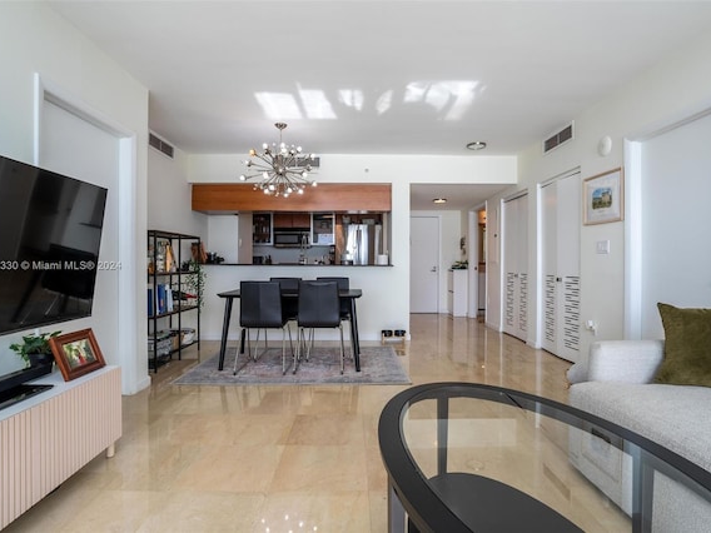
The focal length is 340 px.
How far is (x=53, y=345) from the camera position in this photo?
1.55 m

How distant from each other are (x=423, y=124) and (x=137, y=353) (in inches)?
131

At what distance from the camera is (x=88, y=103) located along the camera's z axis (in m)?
2.23

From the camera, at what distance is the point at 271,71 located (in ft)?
8.35

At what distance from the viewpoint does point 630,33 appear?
81.6 inches

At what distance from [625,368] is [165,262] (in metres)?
3.84

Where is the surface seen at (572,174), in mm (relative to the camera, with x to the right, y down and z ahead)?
(2228, -943, 3424)

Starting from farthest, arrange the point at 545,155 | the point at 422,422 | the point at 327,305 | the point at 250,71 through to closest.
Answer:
the point at 545,155 → the point at 327,305 → the point at 250,71 → the point at 422,422

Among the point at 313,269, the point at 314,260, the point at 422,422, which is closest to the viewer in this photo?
the point at 422,422

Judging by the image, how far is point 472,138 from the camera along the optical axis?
3861 millimetres

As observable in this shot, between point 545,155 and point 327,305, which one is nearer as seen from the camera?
point 327,305

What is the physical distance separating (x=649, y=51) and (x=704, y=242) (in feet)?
4.38

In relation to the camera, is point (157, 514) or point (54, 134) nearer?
point (157, 514)

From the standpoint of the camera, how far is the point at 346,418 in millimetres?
2250

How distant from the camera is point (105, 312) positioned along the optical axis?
251 cm

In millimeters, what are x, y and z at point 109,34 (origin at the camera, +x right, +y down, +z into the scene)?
(-1554, -1469, 2171)

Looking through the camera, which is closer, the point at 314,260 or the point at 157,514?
the point at 157,514

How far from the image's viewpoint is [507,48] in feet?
7.28

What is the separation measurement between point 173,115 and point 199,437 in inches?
116

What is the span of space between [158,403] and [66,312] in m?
1.16

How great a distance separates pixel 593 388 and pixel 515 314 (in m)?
3.33

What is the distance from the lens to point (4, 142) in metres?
1.68

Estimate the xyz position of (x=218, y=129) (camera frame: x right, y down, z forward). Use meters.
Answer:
(-1.47, -1.48, 3.67)
